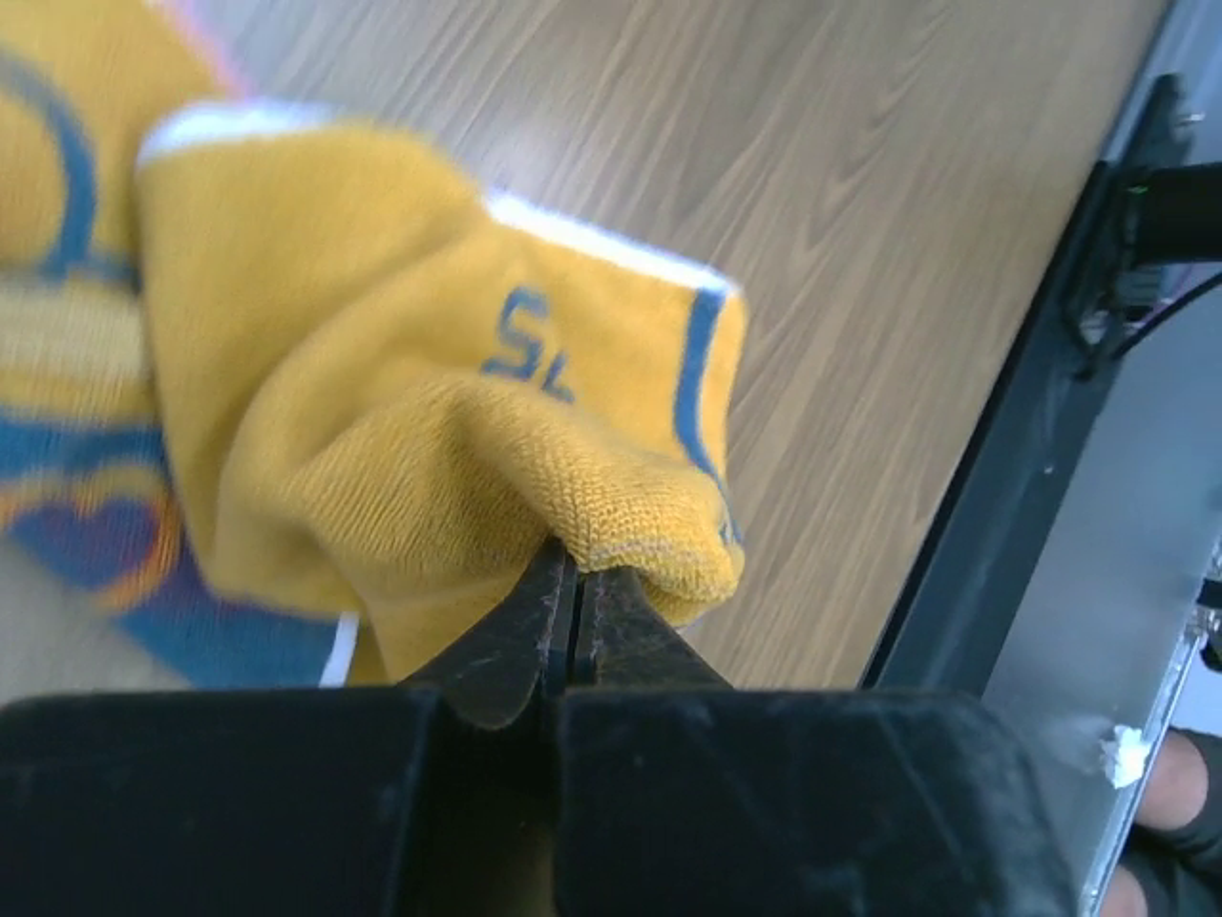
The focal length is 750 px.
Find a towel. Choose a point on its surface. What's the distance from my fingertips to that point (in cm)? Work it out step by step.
Where the fingertips would meet: at (587, 551), depth ~ 14.9 cm
Towel: at (478, 425), depth ~ 14.4 cm
Forward = object depth - fingertip depth = 14.4 - 14.9 = -0.5 cm
Right of the fingertips ~ -2.1 cm
Down from the fingertips ~ -2.5 cm
Distance = sqrt(forward**2 + right**2 + down**2) = sqrt((-0.5)**2 + (-2.1)**2 + (-2.5)**2) = 3.3 cm
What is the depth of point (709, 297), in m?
0.293
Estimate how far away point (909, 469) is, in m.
0.407
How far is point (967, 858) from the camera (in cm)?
2.9
